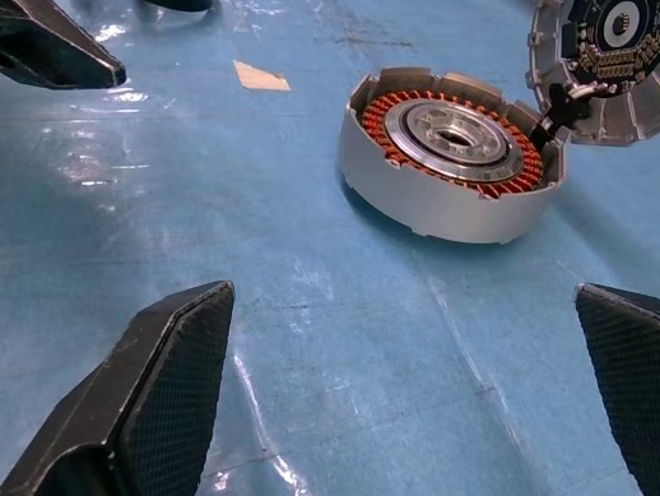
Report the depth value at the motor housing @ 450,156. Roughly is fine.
212 mm
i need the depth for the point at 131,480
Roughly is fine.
62 mm
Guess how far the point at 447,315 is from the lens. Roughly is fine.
188 mm
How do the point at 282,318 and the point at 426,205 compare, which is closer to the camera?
the point at 282,318
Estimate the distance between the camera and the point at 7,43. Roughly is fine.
132 mm
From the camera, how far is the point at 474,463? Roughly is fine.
148 mm
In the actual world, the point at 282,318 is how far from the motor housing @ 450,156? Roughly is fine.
100 mm
